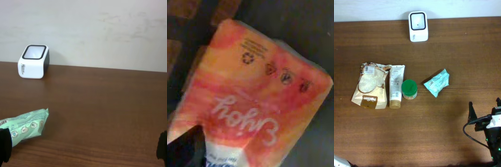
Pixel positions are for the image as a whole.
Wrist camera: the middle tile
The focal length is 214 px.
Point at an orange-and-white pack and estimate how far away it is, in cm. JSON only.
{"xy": [254, 93], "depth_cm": 8.7}
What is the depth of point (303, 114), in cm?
9.1
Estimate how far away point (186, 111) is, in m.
0.089
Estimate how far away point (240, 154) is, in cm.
9.2
